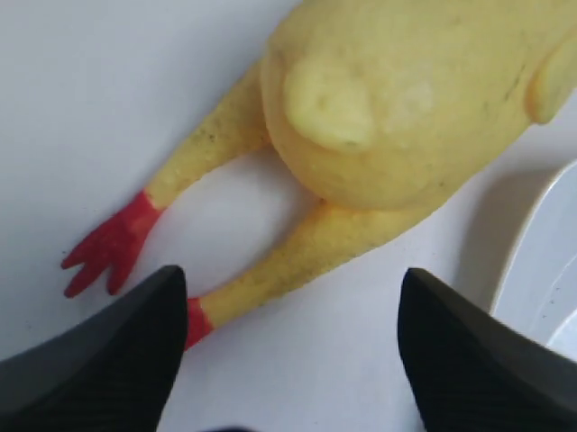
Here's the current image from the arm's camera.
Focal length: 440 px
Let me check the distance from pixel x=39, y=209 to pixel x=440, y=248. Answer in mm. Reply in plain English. The distance separating pixel x=39, y=209 and pixel x=440, y=248 is roughly 171 mm.
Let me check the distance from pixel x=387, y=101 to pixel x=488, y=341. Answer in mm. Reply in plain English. The distance separating pixel x=387, y=101 and pixel x=488, y=341 is roughly 64 mm.
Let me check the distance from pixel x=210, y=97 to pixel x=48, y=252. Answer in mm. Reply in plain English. The distance separating pixel x=210, y=97 and pixel x=48, y=252 is roughly 97 mm.
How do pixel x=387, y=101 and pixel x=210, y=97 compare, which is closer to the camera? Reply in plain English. Between pixel x=387, y=101 and pixel x=210, y=97, the one more in the foreground is pixel x=387, y=101.
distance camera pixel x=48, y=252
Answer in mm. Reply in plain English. From the lens, pixel x=48, y=252 is about 192 mm away.
